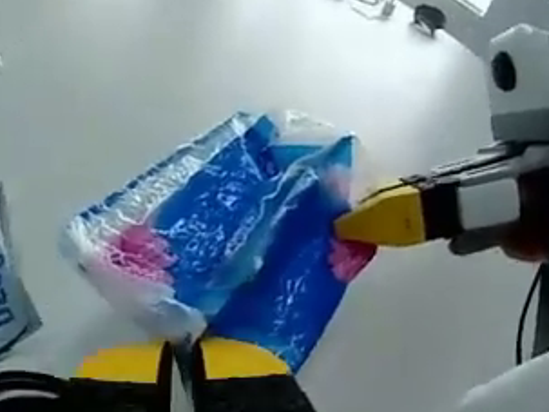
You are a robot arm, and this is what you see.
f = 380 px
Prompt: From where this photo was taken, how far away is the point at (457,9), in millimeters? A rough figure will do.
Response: 1723 mm

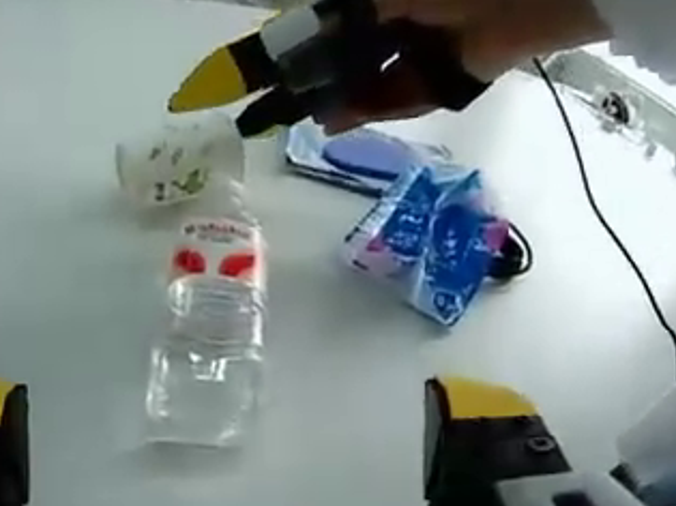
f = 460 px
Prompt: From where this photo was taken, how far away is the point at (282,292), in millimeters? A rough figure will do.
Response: 299 mm

